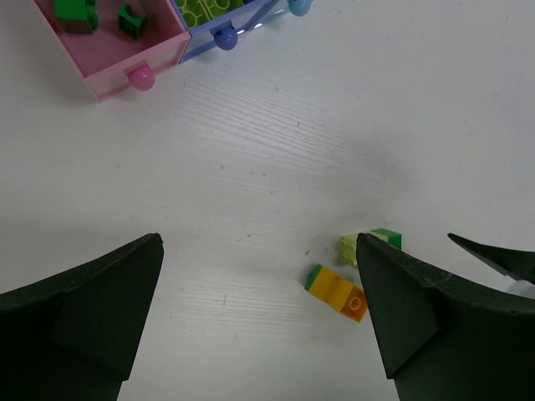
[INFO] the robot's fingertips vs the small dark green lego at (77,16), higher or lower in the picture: lower
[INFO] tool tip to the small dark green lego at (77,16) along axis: 0.160 meters
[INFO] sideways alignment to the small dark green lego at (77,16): 0.126 meters to the left
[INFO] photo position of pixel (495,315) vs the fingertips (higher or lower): lower
